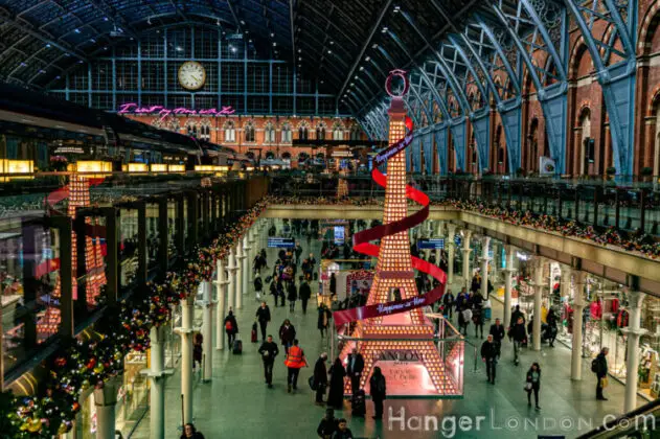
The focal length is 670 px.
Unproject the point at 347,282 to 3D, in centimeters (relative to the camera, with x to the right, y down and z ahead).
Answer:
(69, 245, 2592)

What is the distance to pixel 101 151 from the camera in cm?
1802

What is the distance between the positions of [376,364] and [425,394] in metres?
1.43

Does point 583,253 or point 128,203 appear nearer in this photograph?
point 128,203

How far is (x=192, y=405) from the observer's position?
15.4 metres

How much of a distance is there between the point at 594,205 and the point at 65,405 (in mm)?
14662

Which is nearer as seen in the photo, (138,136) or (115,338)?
(115,338)

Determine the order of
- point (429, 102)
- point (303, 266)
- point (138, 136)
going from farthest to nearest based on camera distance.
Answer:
point (429, 102)
point (303, 266)
point (138, 136)

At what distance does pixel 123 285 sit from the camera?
845 centimetres

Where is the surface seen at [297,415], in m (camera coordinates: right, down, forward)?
(-0.72, 4.38, 14.95)

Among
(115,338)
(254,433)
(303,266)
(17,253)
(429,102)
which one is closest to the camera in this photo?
(17,253)

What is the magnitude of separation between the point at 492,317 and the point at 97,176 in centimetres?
2146

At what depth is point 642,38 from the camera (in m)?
21.7

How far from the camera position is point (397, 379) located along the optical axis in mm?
17266

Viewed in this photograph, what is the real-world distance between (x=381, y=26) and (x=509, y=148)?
11606mm

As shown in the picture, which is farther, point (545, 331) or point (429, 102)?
point (429, 102)

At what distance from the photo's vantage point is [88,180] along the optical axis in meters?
8.57

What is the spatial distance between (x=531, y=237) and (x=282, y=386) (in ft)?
31.4

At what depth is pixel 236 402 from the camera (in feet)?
52.0

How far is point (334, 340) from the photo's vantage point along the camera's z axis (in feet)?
55.9

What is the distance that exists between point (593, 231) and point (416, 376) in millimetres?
5719

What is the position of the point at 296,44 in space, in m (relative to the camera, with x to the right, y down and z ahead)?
(-3.43, -17.96, 68.69)

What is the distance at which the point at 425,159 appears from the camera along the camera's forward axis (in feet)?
210
